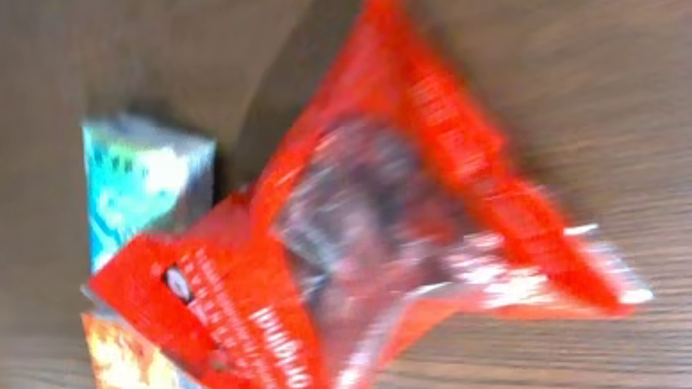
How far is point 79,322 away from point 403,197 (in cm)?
23.8

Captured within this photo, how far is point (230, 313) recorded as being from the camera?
20.1 cm

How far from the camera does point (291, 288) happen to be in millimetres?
193

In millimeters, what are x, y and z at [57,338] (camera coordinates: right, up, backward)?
(-174, -87, -331)

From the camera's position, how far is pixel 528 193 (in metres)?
0.17

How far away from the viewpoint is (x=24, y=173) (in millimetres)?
294

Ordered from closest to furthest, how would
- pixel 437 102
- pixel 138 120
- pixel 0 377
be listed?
pixel 437 102
pixel 138 120
pixel 0 377

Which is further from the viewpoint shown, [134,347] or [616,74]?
[134,347]

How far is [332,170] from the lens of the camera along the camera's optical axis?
6.90 inches

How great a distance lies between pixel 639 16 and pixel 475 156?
56 millimetres

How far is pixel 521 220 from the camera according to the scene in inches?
6.55

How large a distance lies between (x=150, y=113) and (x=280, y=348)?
0.12m

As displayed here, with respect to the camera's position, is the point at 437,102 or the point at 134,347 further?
the point at 134,347

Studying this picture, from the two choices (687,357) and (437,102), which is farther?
(687,357)

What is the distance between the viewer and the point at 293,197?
0.614 ft

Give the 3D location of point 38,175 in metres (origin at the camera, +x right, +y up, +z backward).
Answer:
(-0.162, 0.010, -0.290)

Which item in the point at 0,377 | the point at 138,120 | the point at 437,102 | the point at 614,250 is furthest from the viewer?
the point at 0,377

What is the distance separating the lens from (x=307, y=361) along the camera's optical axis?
192 millimetres

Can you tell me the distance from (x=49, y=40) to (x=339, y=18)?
14.7cm

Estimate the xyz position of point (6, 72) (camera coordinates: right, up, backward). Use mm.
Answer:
(-170, 61, -275)

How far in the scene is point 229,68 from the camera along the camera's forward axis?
0.728 ft

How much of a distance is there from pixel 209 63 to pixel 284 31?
36mm

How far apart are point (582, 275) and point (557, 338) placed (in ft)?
0.14
